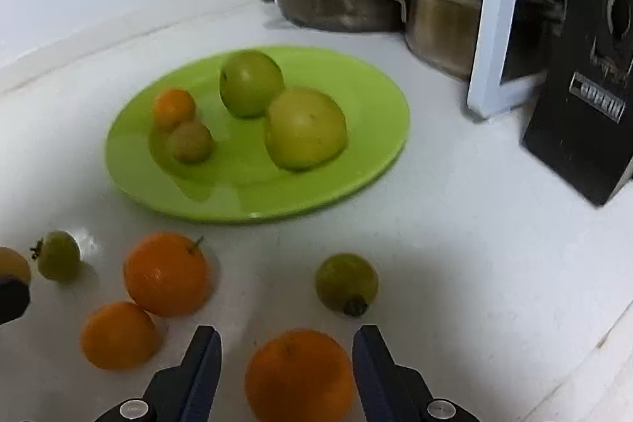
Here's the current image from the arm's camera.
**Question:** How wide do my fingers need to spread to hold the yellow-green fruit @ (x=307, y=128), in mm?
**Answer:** Around 47 millimeters

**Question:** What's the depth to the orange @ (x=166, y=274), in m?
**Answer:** Around 0.166 meters

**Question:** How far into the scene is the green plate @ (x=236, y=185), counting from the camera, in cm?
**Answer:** Around 23.3 centimeters

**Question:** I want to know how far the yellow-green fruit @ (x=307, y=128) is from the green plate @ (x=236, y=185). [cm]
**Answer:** Around 5.5 centimeters

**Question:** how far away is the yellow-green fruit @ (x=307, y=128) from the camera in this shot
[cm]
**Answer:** Around 21.1 centimeters

